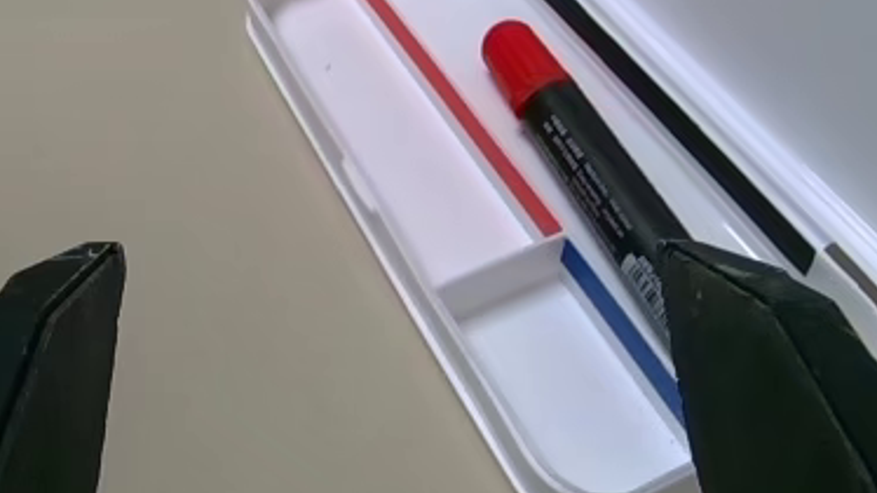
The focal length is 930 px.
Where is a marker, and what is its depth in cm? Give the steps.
Location: (631, 221)
Edge pixels: (569, 193), (628, 155)
Size in the image = sqrt((628 - 569)^2 + (193 - 155)^2) = 70 px
Real size: about 1.7 cm
Distance = focal length * real size / size in the image = 930 * 1.7 / 70 = 22.6 cm
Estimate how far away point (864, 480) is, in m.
0.08
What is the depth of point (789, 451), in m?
0.09
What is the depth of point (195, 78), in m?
0.28
